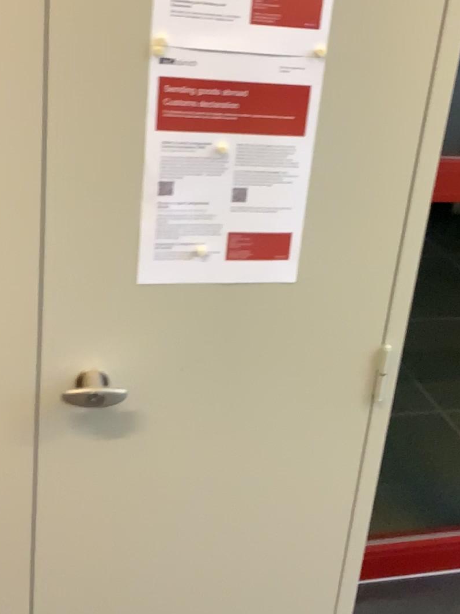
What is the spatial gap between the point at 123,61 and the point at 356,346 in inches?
20.1

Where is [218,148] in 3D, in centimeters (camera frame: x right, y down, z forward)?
(-1, -19, 111)

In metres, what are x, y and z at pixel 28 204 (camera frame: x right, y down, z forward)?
(-0.23, -0.12, 1.09)

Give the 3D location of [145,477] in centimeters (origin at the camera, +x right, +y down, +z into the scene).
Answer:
(-12, 23, 131)

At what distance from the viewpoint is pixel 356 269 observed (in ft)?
4.05

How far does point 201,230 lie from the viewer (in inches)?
45.7

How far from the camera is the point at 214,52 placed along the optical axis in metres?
1.06

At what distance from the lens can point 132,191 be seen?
111cm

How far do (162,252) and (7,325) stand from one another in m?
0.21

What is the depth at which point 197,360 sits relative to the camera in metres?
1.24

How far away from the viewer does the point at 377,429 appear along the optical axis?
135cm

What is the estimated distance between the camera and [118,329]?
3.92 ft

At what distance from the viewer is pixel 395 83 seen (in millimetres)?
1128

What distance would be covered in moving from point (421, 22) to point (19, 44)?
475 millimetres

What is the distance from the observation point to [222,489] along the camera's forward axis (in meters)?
1.35
